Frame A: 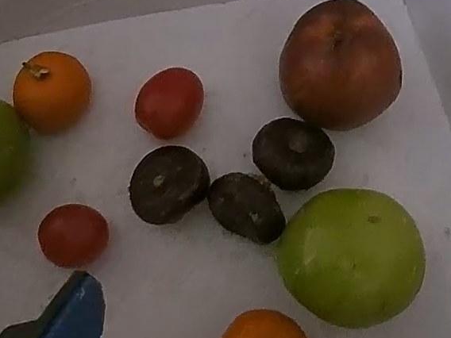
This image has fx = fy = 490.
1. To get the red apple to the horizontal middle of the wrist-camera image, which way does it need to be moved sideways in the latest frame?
left
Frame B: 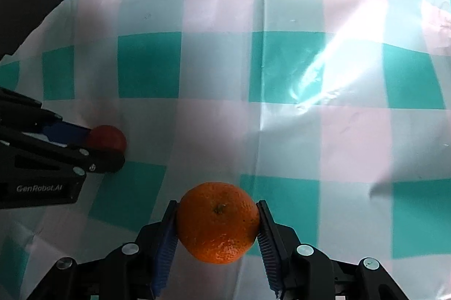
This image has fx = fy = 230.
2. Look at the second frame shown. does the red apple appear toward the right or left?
left
